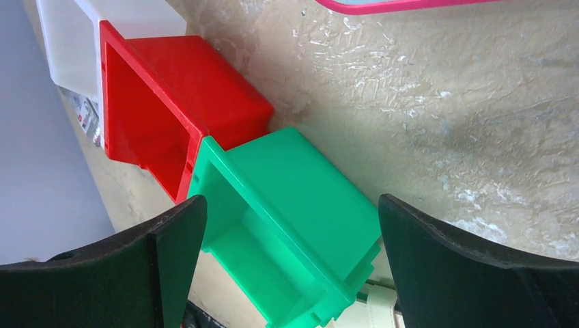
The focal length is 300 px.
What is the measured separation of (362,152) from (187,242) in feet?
0.413

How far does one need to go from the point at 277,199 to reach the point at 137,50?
143mm

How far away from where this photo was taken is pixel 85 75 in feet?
1.086

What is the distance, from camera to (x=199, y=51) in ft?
0.773

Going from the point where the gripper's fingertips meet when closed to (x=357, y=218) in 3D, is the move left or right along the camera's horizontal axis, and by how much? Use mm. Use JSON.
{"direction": "right", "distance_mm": 41}

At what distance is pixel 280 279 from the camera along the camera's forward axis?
0.297 metres

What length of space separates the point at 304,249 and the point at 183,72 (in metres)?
0.150

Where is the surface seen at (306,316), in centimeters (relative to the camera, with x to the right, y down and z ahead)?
(0.7, 8.5, 17.1)

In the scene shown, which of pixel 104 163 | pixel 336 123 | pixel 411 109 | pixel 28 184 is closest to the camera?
pixel 411 109

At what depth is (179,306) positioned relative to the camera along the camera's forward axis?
114 mm

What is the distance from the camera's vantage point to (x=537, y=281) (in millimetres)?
52

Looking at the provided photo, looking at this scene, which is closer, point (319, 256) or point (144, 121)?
point (319, 256)

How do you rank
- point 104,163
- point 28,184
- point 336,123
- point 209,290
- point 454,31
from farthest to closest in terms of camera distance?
point 28,184
point 104,163
point 209,290
point 336,123
point 454,31

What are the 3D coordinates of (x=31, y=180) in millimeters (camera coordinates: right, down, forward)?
(-564, 23, 626)

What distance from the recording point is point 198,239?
0.443 feet

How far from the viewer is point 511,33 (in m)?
0.129

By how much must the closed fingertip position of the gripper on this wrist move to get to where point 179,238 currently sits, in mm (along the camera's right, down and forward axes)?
(-43, 12, -36)

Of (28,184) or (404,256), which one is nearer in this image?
(404,256)

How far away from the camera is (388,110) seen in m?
0.177

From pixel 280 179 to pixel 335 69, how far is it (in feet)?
0.258

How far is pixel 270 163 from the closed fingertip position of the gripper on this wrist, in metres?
0.044

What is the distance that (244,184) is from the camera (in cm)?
16.1

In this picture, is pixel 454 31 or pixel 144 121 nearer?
pixel 454 31

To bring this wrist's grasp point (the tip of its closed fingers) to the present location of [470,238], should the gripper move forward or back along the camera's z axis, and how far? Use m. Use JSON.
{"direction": "back", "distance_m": 0.061}

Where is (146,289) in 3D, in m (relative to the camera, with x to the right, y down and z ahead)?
(-0.045, 0.036, 0.089)

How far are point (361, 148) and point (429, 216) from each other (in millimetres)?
95

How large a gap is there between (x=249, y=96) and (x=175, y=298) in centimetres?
15.8
